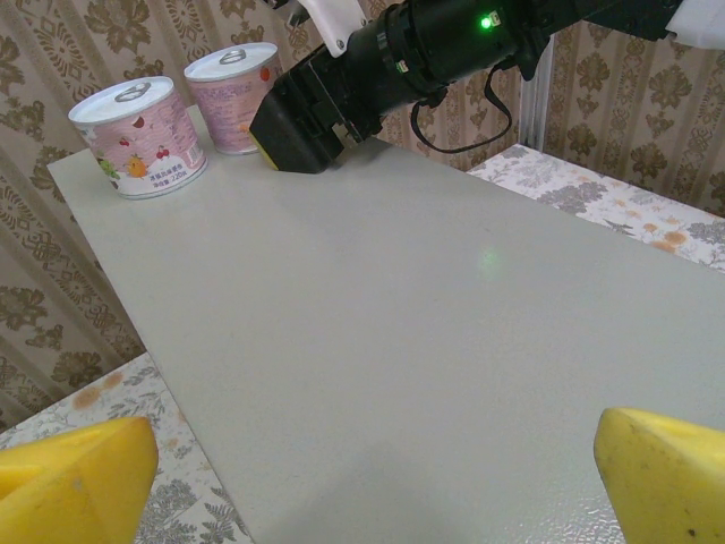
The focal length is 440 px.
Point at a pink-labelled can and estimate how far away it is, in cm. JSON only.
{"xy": [134, 125], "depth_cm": 29.4}
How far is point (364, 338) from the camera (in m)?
0.196
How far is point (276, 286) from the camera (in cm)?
23.1
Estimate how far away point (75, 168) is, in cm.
39.0
